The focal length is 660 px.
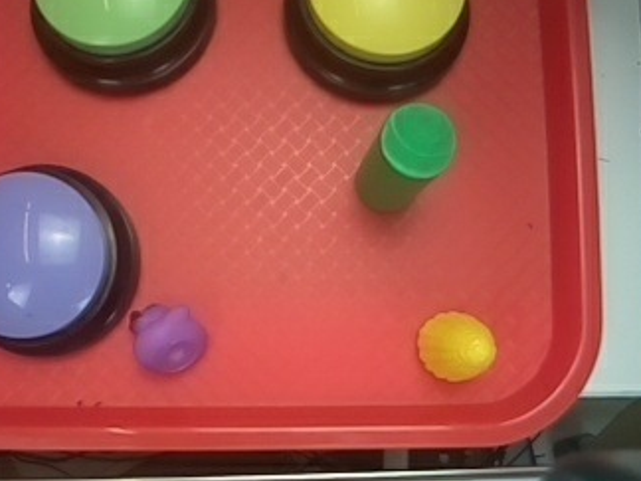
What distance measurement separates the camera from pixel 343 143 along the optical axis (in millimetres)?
317

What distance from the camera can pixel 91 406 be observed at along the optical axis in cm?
28.6

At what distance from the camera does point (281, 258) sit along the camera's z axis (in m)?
0.305

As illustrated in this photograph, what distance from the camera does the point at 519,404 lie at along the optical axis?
29.4cm

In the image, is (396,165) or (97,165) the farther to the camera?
(97,165)

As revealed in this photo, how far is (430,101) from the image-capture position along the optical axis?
32.3cm

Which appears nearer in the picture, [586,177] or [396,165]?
[396,165]

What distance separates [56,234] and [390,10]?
0.171 metres

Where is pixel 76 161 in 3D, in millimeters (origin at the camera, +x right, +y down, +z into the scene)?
(-114, -38, 307)

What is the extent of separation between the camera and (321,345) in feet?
0.981

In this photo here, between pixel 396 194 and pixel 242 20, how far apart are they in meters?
0.119

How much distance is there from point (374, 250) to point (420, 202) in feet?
0.103

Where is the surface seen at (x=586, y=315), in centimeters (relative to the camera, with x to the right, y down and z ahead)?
(12.1, 3.3, 29.8)

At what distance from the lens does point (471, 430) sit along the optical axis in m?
0.285

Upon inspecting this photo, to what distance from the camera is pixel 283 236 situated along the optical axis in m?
0.307

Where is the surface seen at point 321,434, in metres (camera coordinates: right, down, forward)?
(0.001, 0.085, 0.282)

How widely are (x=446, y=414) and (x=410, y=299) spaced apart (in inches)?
2.17

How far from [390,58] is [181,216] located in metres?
0.117

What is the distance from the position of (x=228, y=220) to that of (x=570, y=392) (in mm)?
175

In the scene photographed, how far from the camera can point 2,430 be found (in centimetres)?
27.2
